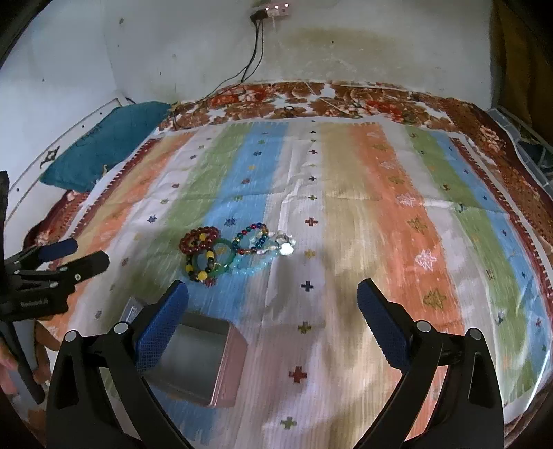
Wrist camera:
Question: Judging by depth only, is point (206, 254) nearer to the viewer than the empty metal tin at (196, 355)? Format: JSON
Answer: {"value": false}

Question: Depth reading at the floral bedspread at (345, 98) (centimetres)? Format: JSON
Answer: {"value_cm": 69.9}

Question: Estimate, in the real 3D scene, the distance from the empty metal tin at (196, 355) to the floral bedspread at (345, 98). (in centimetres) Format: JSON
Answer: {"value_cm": 90.2}

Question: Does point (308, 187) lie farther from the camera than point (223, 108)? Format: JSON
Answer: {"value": false}

